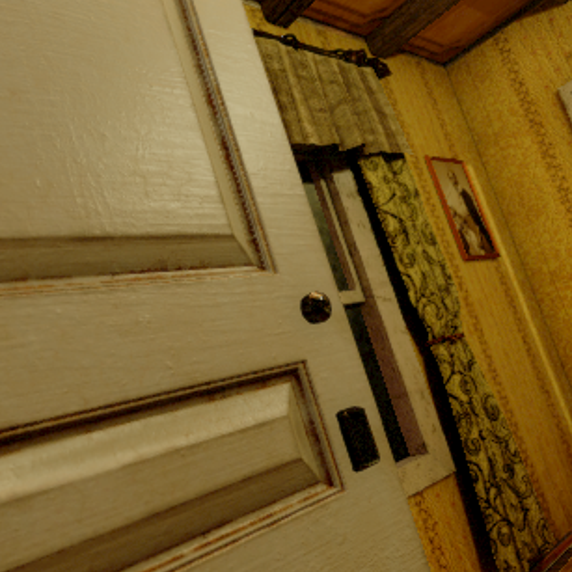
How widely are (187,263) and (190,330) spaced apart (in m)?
0.12

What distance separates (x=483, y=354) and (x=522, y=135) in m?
1.51

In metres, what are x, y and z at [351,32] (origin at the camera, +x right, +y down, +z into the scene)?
(0.34, -1.40, 3.46)

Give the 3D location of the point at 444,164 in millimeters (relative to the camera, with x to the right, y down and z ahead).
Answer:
(895, -698, 3672)

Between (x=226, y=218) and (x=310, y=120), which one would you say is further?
(x=310, y=120)

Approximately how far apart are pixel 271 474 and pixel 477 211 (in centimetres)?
321

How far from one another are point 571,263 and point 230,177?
325 centimetres

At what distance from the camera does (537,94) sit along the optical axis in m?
3.85

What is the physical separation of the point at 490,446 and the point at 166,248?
2275mm

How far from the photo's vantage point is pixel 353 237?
9.15 ft

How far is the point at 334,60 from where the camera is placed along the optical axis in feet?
9.41

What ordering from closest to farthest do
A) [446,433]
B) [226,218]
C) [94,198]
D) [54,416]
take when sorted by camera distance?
[54,416], [94,198], [226,218], [446,433]

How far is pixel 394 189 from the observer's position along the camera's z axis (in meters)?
2.89

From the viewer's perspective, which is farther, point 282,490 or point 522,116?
point 522,116

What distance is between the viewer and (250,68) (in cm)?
116

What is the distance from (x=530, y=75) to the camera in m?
3.87

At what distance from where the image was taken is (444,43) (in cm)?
396

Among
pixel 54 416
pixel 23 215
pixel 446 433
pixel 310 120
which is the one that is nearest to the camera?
pixel 54 416

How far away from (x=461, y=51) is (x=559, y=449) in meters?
2.54

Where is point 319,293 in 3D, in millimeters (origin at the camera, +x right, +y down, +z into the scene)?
(50, 15, 1023)

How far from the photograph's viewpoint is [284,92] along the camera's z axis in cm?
250

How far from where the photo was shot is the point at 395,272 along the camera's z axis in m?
2.92

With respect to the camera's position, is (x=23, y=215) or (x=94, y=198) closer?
(x=23, y=215)
